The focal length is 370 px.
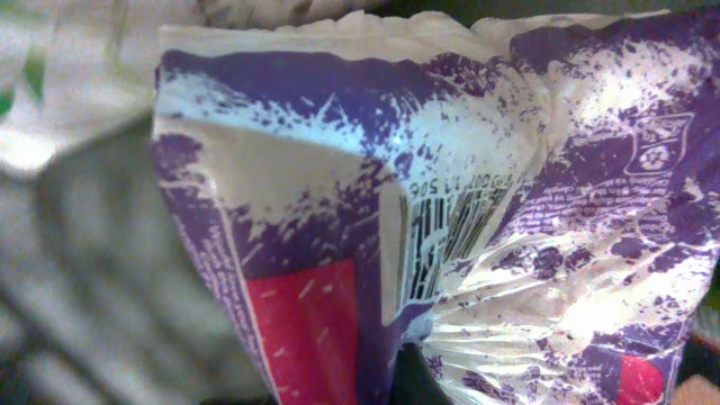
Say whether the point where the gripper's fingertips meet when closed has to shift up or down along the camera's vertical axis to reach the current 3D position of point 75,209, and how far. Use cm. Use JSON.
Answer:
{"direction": "up", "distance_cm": 3.2}

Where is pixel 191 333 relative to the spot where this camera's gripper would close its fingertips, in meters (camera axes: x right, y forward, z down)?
(-0.056, 0.026, 0.010)

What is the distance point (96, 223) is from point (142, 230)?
1.3cm

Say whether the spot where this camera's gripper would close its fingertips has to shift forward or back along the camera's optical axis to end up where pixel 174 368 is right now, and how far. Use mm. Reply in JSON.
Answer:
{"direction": "forward", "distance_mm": 28}

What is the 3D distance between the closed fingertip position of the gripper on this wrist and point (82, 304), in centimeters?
8.8

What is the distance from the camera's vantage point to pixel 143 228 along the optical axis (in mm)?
111

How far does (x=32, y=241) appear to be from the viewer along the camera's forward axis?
0.106m

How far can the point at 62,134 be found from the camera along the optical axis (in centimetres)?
10.2

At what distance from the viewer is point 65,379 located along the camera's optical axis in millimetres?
117

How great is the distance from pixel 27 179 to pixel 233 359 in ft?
0.272

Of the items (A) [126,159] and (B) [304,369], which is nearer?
(B) [304,369]

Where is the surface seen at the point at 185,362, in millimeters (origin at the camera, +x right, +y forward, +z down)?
(-60, 124, 54)

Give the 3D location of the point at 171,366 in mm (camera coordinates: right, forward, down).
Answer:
(-64, 123, 55)

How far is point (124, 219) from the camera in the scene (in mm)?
110

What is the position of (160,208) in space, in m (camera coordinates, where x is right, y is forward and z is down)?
(-0.061, 0.111, 0.002)

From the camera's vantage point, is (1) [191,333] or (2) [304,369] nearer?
(2) [304,369]

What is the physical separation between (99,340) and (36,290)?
0.078ft

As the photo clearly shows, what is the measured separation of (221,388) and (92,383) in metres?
0.040

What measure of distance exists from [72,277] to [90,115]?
5.0cm

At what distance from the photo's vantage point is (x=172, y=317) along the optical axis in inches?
4.70

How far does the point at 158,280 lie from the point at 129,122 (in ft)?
0.162

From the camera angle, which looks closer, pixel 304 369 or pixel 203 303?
pixel 304 369

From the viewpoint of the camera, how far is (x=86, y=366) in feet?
0.386

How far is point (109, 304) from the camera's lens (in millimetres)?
115

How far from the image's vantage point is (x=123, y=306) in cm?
11.5
